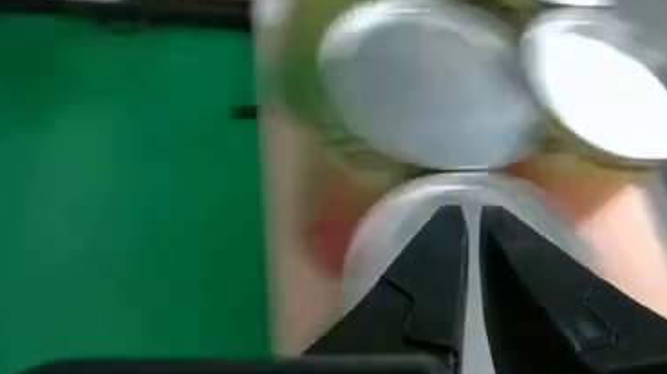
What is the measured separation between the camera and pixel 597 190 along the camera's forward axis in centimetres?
19.5

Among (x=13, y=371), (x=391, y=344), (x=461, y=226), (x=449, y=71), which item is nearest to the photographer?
(x=391, y=344)

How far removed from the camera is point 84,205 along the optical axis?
1.291ft

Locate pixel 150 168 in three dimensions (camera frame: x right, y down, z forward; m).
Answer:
(-0.119, -0.013, 0.414)

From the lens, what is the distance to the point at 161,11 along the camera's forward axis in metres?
0.461

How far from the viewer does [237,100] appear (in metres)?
0.453

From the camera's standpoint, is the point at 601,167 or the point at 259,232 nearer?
the point at 601,167

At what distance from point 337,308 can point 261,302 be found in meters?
0.159

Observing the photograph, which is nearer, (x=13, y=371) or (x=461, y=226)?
(x=461, y=226)

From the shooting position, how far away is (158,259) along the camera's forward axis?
1.264ft

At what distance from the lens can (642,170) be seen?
0.181 metres

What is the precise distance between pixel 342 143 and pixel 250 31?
35.0 centimetres

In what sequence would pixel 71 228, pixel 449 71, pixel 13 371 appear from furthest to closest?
pixel 71 228 > pixel 13 371 > pixel 449 71

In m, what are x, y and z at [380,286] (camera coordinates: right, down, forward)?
(0.006, 0.012, 0.075)

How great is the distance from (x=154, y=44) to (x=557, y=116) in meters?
0.362

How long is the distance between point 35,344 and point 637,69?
1.094 ft

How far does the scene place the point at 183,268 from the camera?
386 millimetres

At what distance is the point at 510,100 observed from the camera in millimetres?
177

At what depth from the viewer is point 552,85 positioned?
0.599 ft

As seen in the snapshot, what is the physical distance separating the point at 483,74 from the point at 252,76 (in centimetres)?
31.0

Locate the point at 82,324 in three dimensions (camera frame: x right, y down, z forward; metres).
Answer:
(-0.138, 0.076, 0.360)

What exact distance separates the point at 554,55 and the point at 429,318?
0.153 metres

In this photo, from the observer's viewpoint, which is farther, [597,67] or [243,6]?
[243,6]
